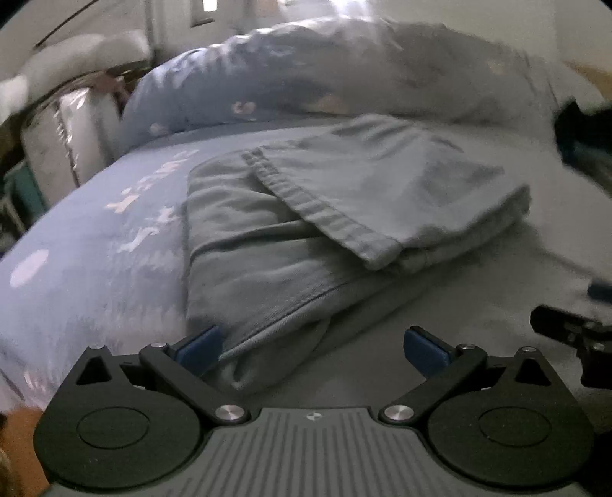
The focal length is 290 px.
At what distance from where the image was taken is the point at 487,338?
159 mm

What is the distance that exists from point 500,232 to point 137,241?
1.207 ft

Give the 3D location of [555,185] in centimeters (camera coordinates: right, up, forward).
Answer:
(40.8, 12.9, 34.8)

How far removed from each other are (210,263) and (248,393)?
88 millimetres

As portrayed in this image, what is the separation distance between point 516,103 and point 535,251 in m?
0.696

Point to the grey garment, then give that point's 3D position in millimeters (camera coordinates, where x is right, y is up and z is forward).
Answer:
[344,214], at (20, 32, 198)

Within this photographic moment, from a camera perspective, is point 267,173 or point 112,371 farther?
point 267,173

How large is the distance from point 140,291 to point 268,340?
13.7 centimetres

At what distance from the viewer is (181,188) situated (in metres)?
0.364

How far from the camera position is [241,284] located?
6.67 inches

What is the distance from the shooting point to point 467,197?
0.717 feet

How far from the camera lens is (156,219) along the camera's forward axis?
0.983 ft

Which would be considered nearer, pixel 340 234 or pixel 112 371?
pixel 112 371

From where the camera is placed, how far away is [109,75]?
2.216 ft

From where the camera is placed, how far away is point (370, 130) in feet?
1.025

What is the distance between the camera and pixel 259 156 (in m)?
0.277

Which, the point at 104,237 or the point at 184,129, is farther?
the point at 184,129

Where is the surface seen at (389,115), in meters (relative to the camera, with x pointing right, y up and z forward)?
(0.177, 0.351, 0.613)
